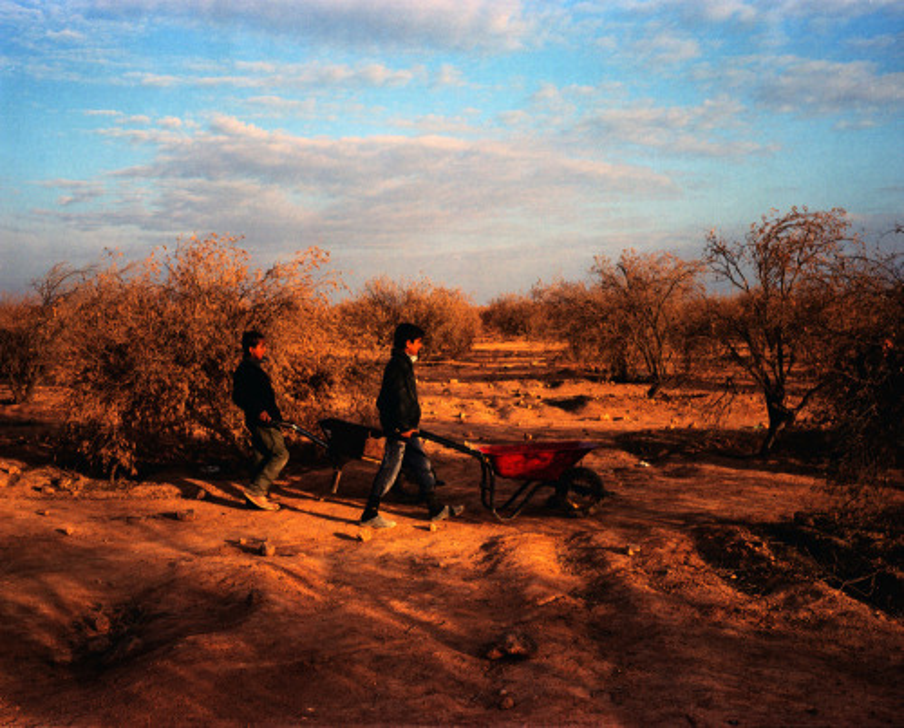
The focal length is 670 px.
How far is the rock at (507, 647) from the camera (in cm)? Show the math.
Endpoints: (486, 648), (536, 647)
Real size: about 28.7 cm
Apparent size = sqrt((536 - 486)^2 + (648 - 647)^2) = 50 px
Depth = focal length * real size / apparent size = 670 * 28.7 / 50 = 384.6 cm
